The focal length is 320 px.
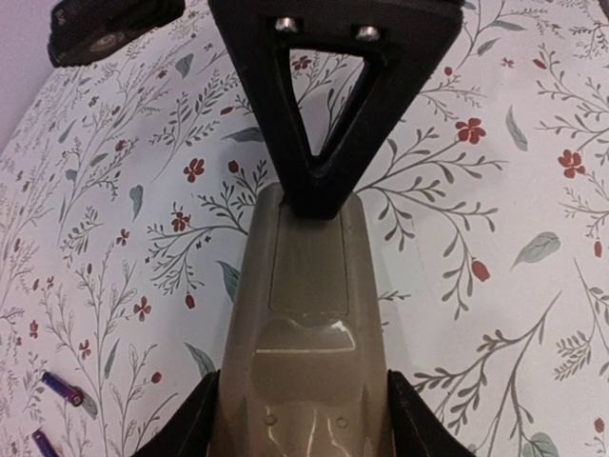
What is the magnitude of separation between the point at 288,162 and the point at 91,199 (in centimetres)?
20.2

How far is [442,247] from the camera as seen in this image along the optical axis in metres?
0.142

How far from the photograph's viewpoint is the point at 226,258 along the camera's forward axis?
0.559ft

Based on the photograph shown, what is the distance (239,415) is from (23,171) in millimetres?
407

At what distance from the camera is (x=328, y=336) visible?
0.086 metres

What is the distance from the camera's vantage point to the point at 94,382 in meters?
0.166

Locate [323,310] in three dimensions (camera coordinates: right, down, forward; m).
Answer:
(0.006, 0.025, 0.092)

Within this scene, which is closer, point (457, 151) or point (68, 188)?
point (457, 151)

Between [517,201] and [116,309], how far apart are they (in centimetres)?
23.9

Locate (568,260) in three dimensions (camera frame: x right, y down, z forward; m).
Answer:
(0.129, 0.018, 0.120)

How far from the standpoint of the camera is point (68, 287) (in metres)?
0.199

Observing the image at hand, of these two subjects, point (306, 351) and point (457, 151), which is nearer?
point (306, 351)

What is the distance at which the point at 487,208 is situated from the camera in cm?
14.1

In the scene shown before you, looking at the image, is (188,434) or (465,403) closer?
(188,434)

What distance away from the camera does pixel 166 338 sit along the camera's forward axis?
163mm

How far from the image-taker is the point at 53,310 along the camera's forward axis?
197 millimetres

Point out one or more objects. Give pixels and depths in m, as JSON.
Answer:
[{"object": "cover", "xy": [307, 276], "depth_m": 0.101}]

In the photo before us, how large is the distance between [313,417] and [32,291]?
10.94 inches
